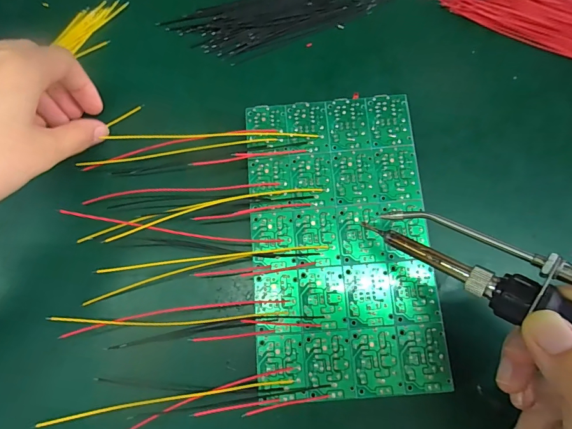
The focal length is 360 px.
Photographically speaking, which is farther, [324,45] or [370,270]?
[324,45]

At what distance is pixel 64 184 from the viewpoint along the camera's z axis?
0.23 meters

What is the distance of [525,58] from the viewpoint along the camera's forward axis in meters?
0.25

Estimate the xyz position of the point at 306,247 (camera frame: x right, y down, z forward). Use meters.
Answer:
(0.012, 0.019, 0.212)

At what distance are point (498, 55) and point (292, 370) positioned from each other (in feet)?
0.81

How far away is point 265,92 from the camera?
253mm

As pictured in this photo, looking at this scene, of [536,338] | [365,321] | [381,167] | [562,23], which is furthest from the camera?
[562,23]

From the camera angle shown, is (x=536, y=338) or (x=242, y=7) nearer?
(x=536, y=338)

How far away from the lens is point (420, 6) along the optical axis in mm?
264

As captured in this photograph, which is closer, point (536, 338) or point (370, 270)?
point (536, 338)

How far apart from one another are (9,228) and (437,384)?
267mm

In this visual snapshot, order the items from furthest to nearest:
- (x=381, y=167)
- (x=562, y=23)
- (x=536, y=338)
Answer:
(x=562, y=23), (x=381, y=167), (x=536, y=338)

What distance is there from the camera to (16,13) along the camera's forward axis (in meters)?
0.27

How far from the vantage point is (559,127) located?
23.9 cm

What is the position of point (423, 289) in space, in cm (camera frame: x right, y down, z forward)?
(7.7, 4.2, 20.4)

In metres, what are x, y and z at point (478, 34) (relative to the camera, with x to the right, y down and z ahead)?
(0.135, -0.127, 0.257)

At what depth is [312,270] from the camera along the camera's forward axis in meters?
0.21

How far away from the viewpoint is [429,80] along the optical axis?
0.25 m

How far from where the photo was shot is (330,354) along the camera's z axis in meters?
0.20

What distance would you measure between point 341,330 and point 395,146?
0.11 metres

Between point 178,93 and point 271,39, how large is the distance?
0.08 metres

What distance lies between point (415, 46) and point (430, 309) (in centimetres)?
18.0

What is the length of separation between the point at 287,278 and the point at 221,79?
147 millimetres
